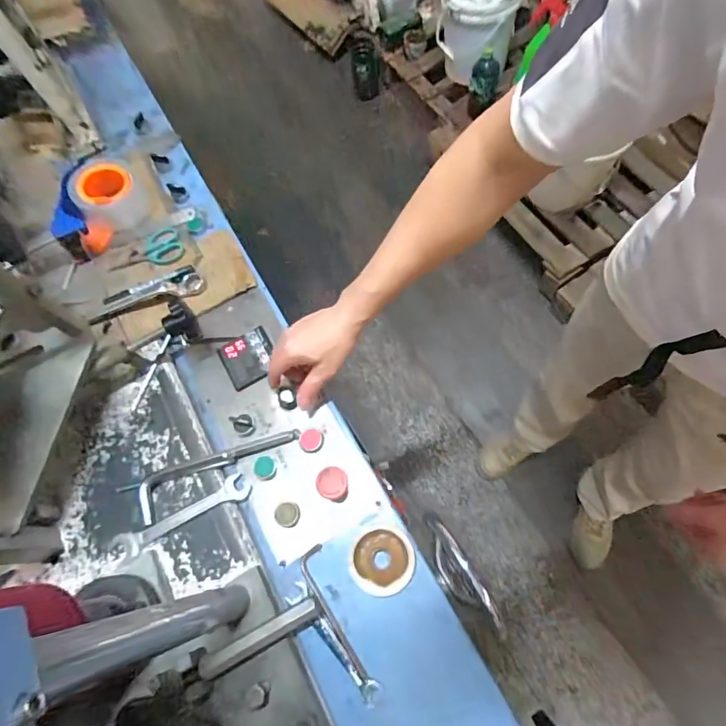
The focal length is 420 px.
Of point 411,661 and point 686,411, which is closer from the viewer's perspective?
point 411,661

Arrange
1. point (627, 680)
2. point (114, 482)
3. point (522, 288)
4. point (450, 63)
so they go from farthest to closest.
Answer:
point (450, 63) > point (522, 288) > point (627, 680) > point (114, 482)

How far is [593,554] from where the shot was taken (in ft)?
3.711

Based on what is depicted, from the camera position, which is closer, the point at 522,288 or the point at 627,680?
the point at 627,680

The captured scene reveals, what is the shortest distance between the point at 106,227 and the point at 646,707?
1.607m

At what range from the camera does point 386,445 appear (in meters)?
1.299

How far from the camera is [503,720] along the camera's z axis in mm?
414

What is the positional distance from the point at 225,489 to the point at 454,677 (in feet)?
1.094

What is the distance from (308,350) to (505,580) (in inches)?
37.77

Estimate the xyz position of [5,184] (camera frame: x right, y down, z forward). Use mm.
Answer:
(-606, -302, 758)

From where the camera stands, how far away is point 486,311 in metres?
1.444

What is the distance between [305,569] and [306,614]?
0.061 m

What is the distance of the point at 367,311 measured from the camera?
48.1cm

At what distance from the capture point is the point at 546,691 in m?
1.005

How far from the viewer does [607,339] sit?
83.4 cm

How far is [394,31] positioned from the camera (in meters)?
1.782

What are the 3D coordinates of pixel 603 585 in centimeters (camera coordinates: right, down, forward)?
(66.0, 61.1, 111.4)

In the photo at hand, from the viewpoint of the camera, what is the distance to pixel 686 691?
1.031 meters

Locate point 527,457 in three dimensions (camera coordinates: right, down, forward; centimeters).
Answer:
(47.6, 27.5, 119.5)

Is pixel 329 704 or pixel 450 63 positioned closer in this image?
pixel 329 704

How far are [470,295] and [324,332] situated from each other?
1056 mm

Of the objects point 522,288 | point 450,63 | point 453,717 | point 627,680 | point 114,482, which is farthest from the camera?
point 450,63

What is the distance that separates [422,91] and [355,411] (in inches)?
52.39
